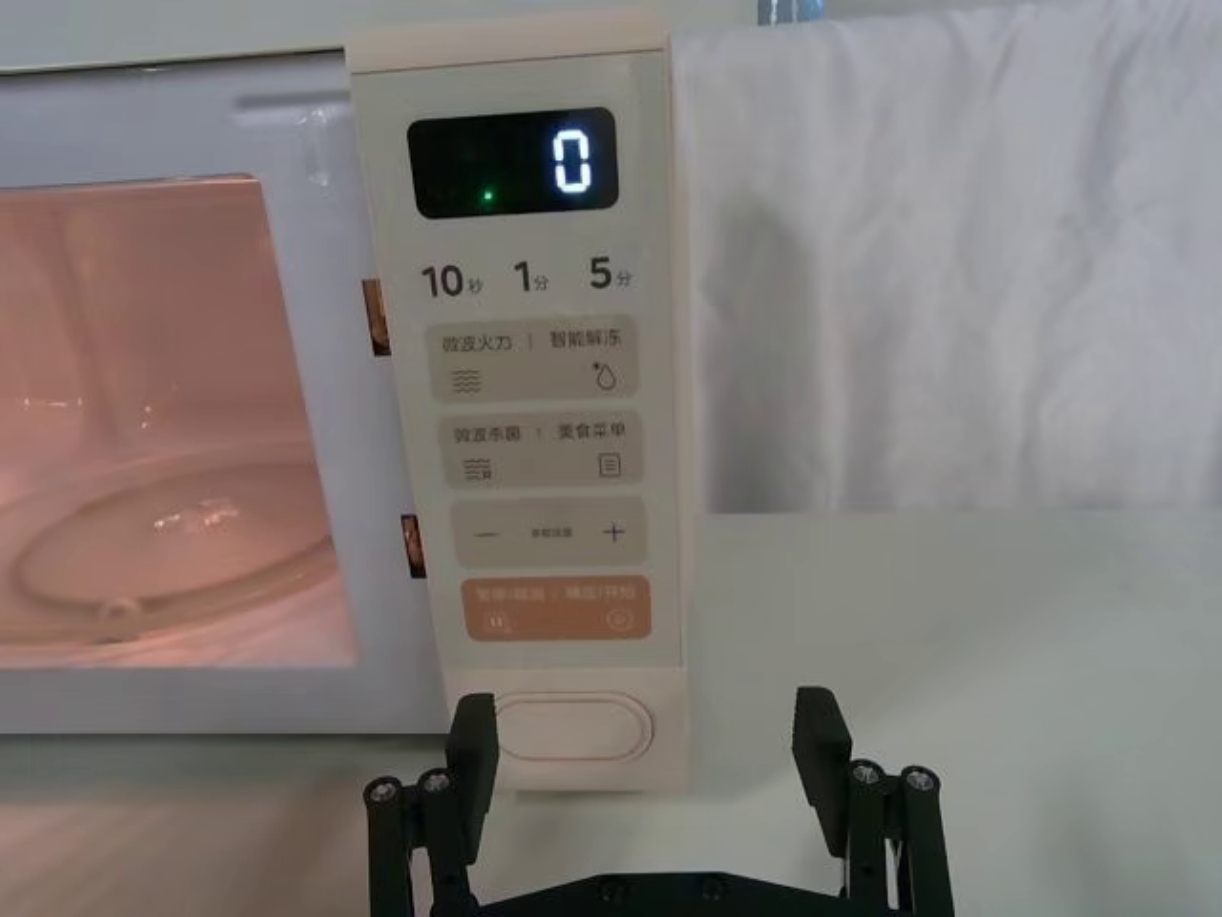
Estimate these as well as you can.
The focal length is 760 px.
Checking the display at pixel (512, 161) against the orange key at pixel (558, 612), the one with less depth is the display.
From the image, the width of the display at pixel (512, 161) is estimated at 2.4 cm.
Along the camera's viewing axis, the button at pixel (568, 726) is 25.3 cm out.
